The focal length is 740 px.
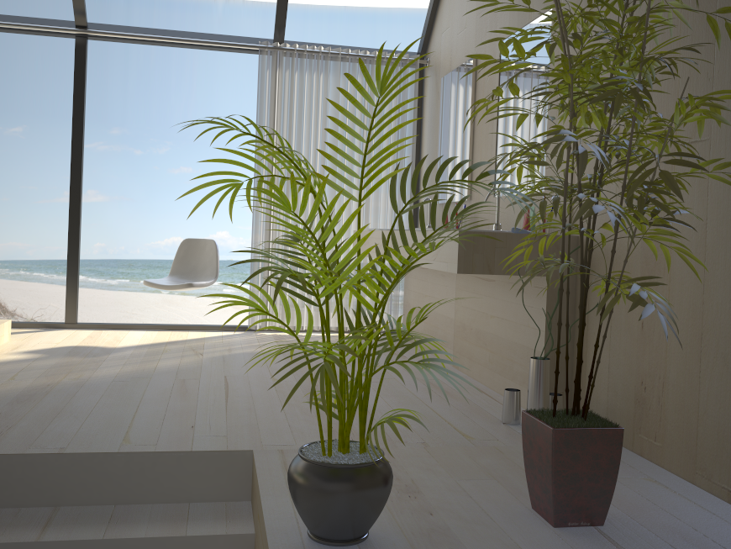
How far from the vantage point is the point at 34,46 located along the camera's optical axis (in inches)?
557

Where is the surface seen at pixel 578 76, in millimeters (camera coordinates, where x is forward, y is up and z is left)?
(1834, 492, -530)

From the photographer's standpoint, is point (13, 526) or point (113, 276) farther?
point (113, 276)

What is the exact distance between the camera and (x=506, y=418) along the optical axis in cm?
303

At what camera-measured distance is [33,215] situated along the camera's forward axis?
1436cm

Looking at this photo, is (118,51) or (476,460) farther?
(118,51)

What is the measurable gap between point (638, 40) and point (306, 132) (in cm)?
383

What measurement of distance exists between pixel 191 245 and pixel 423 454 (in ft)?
9.86

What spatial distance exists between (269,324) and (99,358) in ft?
5.01

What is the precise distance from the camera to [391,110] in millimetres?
1703

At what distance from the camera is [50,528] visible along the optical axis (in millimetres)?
2249

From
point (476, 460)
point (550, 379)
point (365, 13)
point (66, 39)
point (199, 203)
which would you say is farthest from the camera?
point (365, 13)

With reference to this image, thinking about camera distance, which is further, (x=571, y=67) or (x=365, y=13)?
(x=365, y=13)

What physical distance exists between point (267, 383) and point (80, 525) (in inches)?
56.3

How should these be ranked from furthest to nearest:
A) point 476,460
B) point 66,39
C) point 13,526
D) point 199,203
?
point 66,39, point 476,460, point 13,526, point 199,203

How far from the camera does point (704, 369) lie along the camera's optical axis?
7.64ft

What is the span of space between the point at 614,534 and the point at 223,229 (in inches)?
555

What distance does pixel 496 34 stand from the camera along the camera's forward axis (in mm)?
4149

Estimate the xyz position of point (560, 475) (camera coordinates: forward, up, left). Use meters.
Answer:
(1.93, -0.51, -0.50)

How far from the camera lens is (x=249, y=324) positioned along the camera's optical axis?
540 cm

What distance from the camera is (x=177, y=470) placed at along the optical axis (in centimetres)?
249

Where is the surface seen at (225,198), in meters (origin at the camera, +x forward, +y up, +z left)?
(15.44, 1.58, 2.92)

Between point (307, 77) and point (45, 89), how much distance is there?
10847 mm
